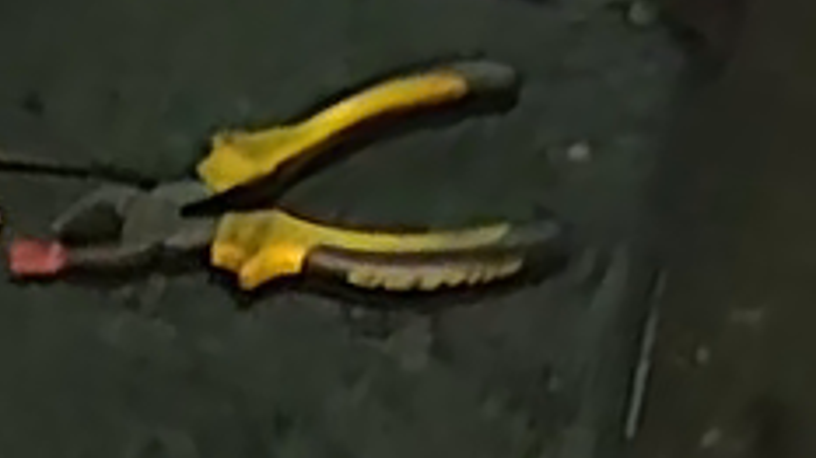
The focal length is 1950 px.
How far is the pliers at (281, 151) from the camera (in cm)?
62.3
